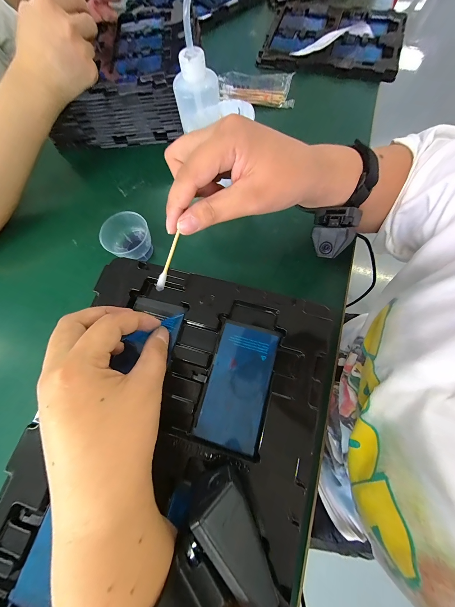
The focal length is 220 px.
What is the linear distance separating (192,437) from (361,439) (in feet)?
0.528

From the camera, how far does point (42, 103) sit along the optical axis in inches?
11.70

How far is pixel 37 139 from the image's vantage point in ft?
1.041

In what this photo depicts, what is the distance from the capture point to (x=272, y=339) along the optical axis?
18.9cm

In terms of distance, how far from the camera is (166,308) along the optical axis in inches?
8.03

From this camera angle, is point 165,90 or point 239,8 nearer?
point 165,90

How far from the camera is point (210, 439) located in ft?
0.556

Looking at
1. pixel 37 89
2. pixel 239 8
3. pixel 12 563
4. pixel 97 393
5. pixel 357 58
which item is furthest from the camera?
pixel 239 8

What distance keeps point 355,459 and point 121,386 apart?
0.718 feet

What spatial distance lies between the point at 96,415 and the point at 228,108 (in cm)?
37.3

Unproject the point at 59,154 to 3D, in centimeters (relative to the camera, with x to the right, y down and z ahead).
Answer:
(-32.4, -28.8, 42.3)

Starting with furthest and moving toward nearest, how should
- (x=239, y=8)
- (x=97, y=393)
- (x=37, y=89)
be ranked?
1. (x=239, y=8)
2. (x=37, y=89)
3. (x=97, y=393)

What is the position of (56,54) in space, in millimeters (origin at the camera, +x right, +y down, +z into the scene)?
(-213, -310, 273)

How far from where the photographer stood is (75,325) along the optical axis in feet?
0.510

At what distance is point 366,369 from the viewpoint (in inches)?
8.64

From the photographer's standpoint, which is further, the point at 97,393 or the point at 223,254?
the point at 223,254

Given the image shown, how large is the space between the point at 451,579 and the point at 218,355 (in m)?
0.185

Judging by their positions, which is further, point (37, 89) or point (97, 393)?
point (37, 89)

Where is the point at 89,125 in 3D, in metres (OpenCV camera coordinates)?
(-0.237, -0.305, 0.375)

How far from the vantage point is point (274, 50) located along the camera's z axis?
458 millimetres

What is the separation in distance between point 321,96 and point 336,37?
0.366 ft

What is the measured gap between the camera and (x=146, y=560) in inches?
3.97

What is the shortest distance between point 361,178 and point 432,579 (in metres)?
0.283
